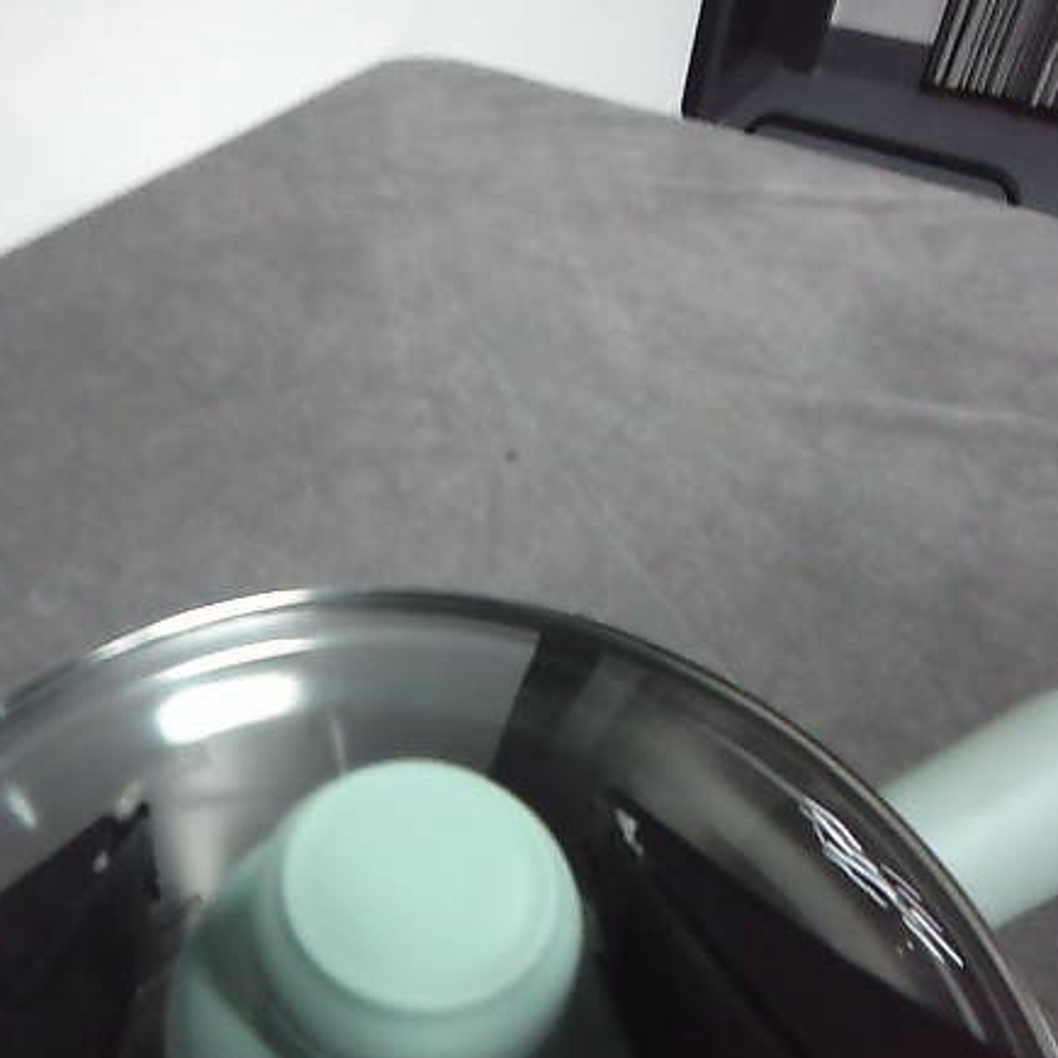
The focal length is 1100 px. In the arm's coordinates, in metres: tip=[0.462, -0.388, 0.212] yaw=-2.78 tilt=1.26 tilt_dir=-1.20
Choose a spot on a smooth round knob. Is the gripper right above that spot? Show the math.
Smooth round knob: pixel (424, 920)
Going straight down, the gripper lands at: (382, 830)
Gap right in the picture ~ 0.005 m
Gap up in the picture ~ -0.022 m
Picture right, in the arm's axes = (cos(yaw), sin(yaw)) = (cos(-2.78), sin(-2.78)) = (-0.935, -0.354)
Picture up, in the arm's axes = (-sin(yaw), cos(yaw)) = (0.354, -0.935)
Move = gap right * picture right + gap up * picture up = 0.005 * (-0.935, -0.354) + (-0.022) * (0.354, -0.935) = (-0.012, 0.019) m
Goal = tip + move = (0.462, -0.388) + (-0.012, 0.019) = (0.450, -0.369) m
Distance to move = sqrt((-0.012)**2 + 0.019**2) = 0.022 m
Lined up (within 0.02 m)? 0.022 >= 0.02, so no
